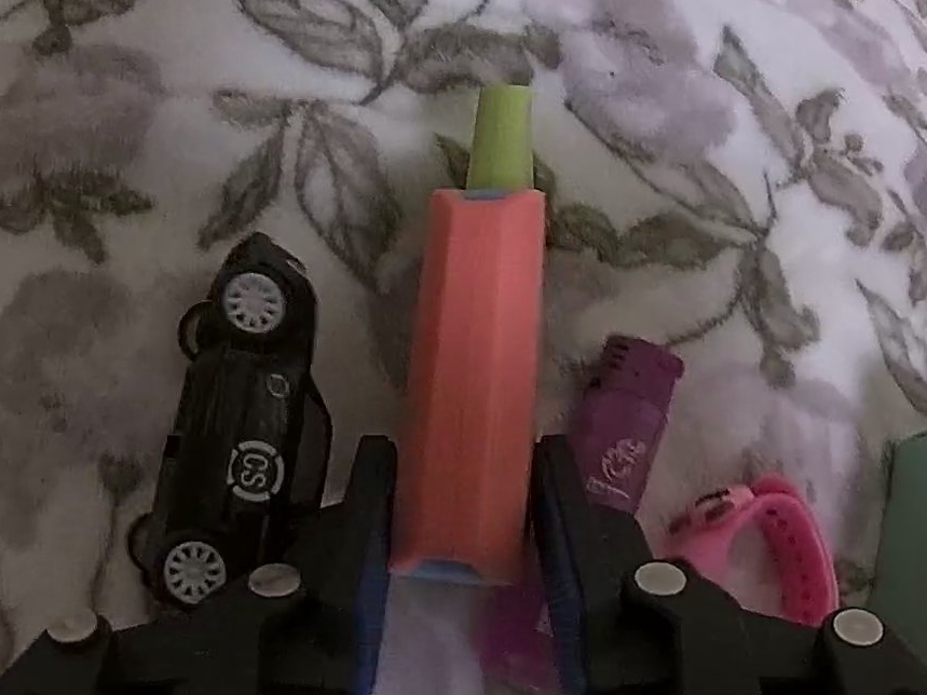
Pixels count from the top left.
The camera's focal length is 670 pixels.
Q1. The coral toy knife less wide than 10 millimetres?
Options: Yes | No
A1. No

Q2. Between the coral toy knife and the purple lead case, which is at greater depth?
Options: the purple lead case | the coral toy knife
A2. the purple lead case

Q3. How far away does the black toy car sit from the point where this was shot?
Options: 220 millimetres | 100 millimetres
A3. 100 millimetres

